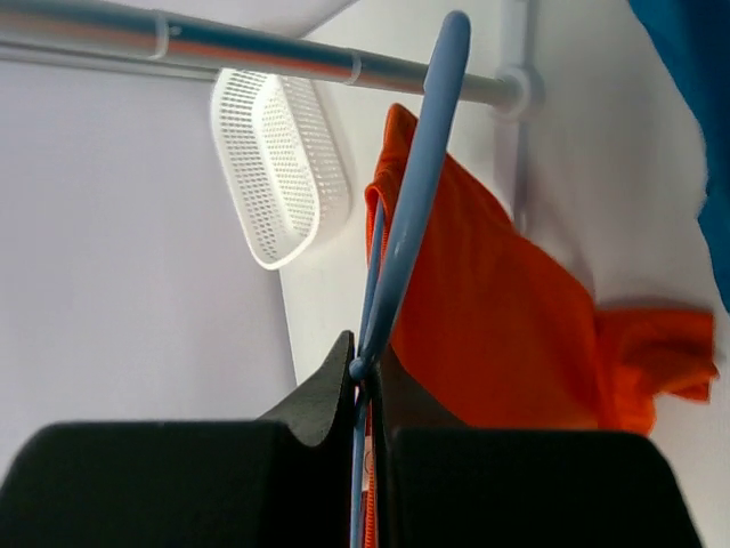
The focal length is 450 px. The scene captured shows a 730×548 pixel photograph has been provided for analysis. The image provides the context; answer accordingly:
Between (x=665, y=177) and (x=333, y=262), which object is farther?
(x=333, y=262)

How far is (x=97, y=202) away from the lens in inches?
27.82

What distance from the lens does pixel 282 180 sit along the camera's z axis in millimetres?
839

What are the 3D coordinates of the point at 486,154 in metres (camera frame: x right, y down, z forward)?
(0.137, -0.143, 0.522)

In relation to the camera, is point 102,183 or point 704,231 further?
point 102,183

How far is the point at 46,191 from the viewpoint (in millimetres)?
661

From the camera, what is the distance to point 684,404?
16.43 inches

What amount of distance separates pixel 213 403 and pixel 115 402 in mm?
172

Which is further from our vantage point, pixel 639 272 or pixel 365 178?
pixel 365 178

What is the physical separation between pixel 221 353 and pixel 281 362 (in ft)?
0.448

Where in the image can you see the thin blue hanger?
(415,171)

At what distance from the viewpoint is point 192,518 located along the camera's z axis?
0.030 m

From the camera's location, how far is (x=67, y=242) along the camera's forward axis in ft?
2.232

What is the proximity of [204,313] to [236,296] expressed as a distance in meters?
0.071

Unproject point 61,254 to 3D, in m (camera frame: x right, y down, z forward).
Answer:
(-0.473, -0.035, 0.675)

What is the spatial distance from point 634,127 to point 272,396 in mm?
790

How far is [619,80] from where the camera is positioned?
407 mm

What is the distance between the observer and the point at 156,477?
0.031 meters
